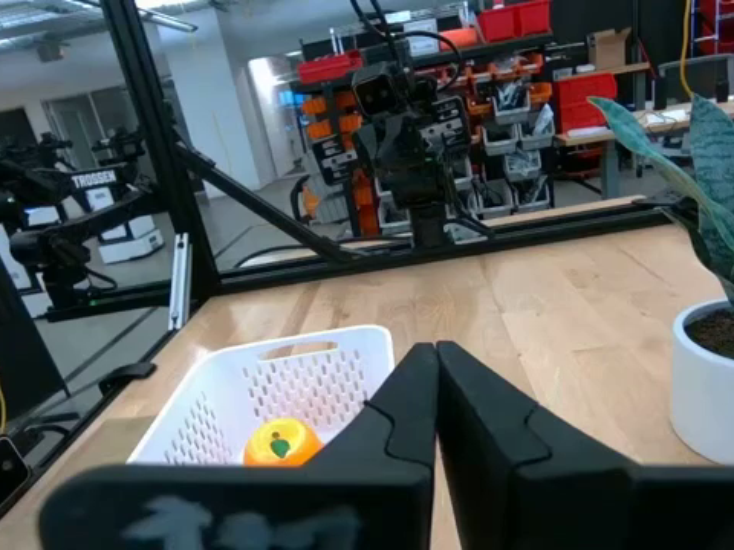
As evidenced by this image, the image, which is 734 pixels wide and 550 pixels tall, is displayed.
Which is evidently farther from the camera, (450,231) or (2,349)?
(2,349)

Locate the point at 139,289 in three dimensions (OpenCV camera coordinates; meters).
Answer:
(-0.356, 0.023, 0.785)

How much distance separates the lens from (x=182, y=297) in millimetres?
691

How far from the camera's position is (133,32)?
0.655 metres

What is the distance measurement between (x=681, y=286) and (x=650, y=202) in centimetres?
27.8

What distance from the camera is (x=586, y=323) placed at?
1.532ft

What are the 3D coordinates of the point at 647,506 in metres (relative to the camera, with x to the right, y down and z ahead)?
(0.020, 0.016, 0.034)

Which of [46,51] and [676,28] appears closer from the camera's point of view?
[676,28]

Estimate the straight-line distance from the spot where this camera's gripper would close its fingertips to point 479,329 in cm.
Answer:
40.5

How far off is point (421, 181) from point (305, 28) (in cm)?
455.2

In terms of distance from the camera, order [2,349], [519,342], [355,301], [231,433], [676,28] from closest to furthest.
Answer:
[231,433], [519,342], [355,301], [2,349], [676,28]

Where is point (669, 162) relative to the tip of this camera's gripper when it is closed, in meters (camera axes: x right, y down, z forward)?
(0.147, -0.079, 0.149)

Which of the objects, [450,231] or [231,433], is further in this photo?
[450,231]

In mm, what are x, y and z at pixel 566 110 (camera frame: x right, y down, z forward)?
(935, -769, 2274)

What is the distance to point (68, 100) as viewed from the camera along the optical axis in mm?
4459

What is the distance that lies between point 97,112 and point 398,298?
484.8cm

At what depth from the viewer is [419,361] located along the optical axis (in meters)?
0.092

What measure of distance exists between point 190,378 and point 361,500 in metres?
0.340

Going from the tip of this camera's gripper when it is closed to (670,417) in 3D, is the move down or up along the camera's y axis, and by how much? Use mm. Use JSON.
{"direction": "down", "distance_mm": 78}

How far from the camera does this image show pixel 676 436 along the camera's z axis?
310 millimetres

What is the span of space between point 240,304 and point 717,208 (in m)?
0.578

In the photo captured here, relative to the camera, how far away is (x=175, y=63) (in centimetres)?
479.4

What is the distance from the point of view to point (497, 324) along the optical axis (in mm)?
502

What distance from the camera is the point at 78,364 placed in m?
2.466

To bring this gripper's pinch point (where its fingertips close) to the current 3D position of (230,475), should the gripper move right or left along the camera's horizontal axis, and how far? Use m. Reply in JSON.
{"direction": "left", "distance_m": 0.024}

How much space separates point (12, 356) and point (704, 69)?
374.1cm

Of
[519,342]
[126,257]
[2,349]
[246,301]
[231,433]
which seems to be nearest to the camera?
[231,433]
